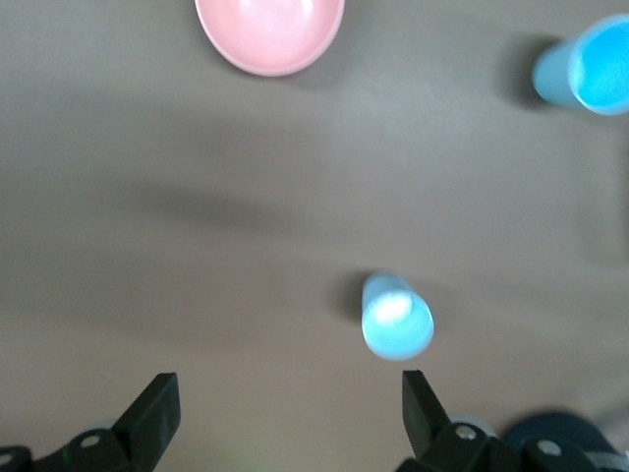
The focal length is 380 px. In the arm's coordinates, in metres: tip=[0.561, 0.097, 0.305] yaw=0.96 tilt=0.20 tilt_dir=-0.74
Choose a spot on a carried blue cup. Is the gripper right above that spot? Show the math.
Carried blue cup: pixel (582, 73)
Spot straight below the gripper: (311, 209)
Offset right in the picture ≈ 0.291 m
Offset up in the picture ≈ 0.148 m
Picture right, in the arm's axes = (cos(yaw), sin(yaw)) = (cos(0.96), sin(0.96)) = (0.574, 0.819)
Picture up, in the arm's axes = (-sin(yaw), cos(yaw)) = (-0.819, 0.574)
Move = offset right * picture right + offset up * picture up = 0.291 * (0.574, 0.819) + 0.148 * (-0.819, 0.574) = (0.046, 0.323) m
Goal = tip + move = (0.561, 0.097) + (0.046, 0.323) = (0.607, 0.420) m
Length of the move = sqrt(0.046^2 + 0.323^2) = 0.326 m
Lined up (within 0.02 m)? 0.326 >= 0.02, so no
